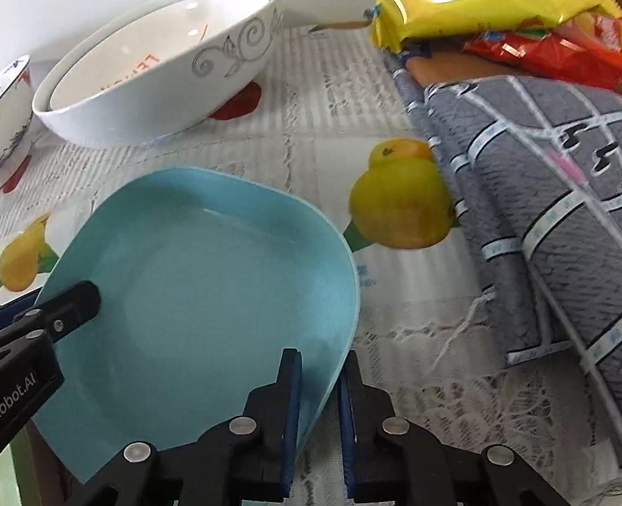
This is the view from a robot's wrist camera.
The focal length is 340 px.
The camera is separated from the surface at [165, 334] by 14 cm.
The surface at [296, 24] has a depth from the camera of 29 cm.
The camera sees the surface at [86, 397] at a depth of 12 cm.
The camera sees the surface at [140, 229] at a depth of 16 cm.
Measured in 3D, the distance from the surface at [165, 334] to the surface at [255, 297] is 4 cm.
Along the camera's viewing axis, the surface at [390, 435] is 7 cm out.
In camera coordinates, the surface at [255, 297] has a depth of 14 cm.
